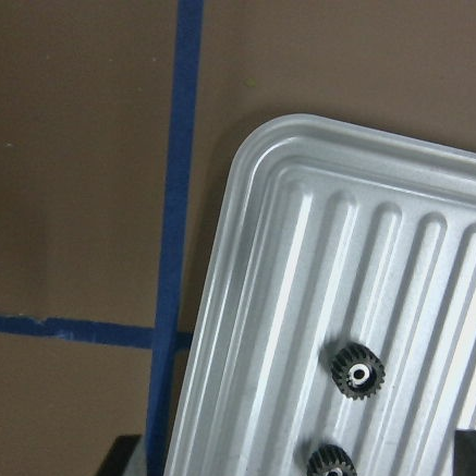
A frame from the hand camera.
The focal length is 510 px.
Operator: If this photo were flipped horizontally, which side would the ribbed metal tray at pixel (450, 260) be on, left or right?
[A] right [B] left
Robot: [B] left
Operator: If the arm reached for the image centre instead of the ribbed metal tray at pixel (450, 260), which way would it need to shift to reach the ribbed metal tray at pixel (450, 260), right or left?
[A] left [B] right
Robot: [B] right
